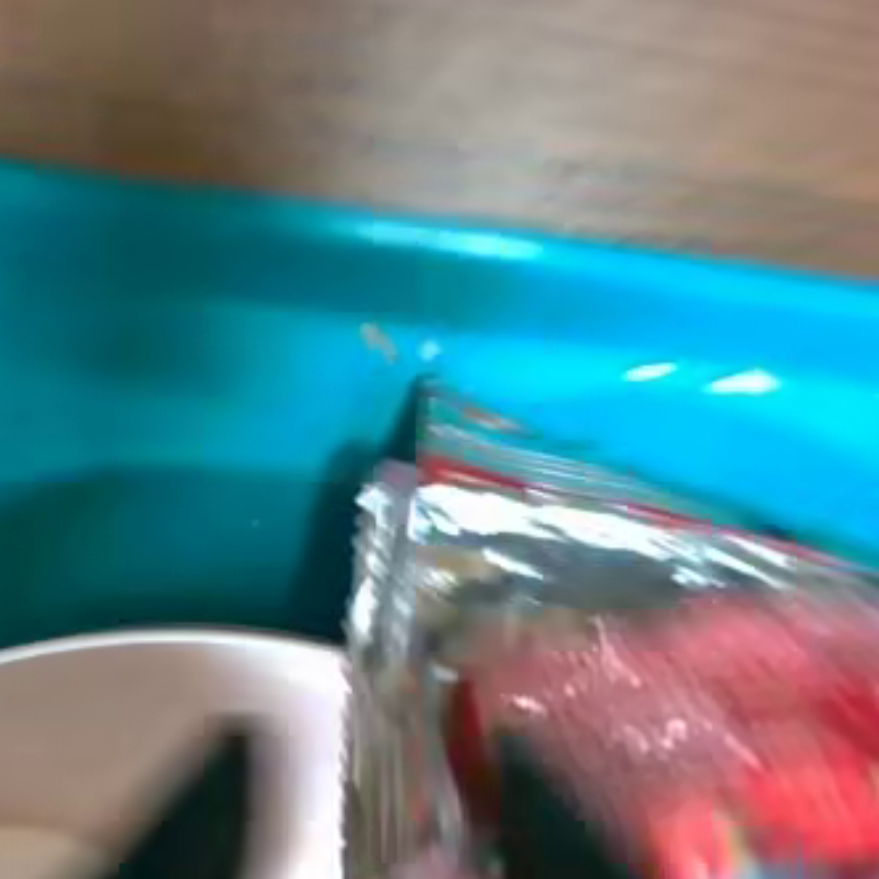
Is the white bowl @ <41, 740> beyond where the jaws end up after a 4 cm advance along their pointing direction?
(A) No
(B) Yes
(A) No

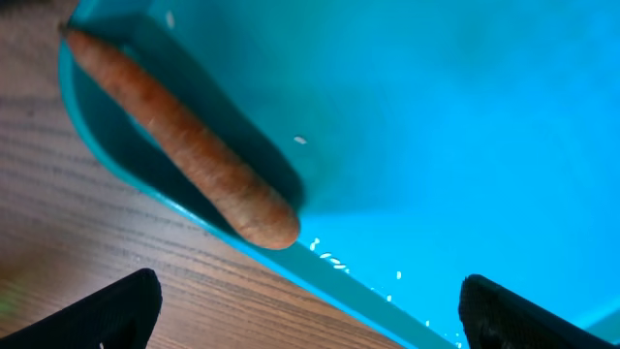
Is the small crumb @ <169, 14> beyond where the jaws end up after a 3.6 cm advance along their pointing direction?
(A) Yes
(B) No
(A) Yes

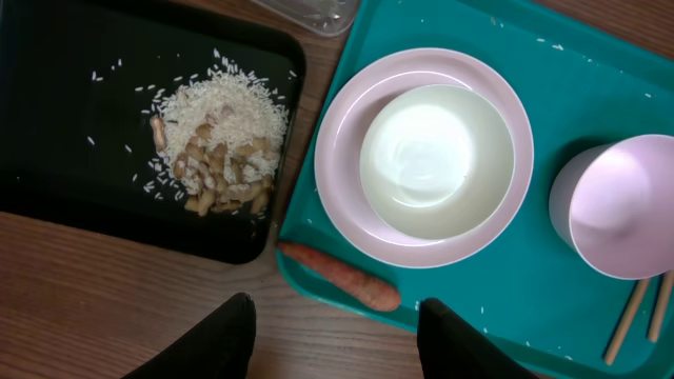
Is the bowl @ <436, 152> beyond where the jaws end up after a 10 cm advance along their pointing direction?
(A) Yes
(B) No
(A) Yes

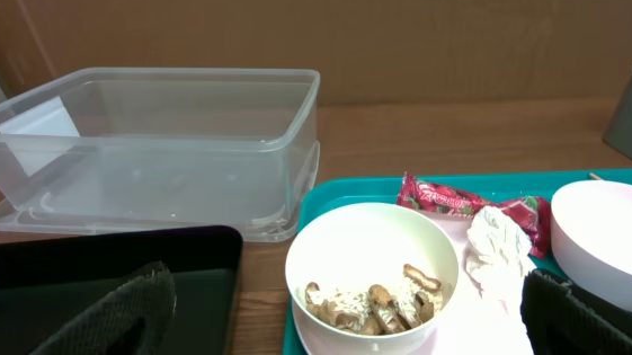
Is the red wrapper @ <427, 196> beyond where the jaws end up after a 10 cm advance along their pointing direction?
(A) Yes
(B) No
(A) Yes

